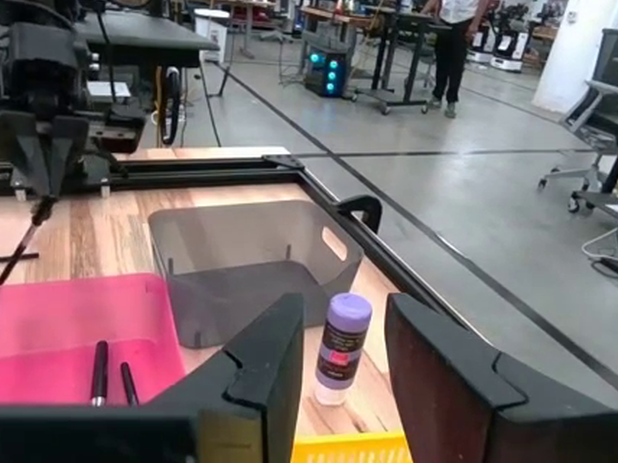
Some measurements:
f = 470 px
The forward distance from the fingertips along the approach axis to the yellow tray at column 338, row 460 is 139 mm.
Centering the tool tip on the purple bottle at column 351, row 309 calls for a sideways translation of 27 mm to the right.
The fingertips would draw even with the purple bottle after a forward move of 220 mm.
The vertical component of the yellow tray's offset from the gripper axis, in the wrist image, is 193 mm down.
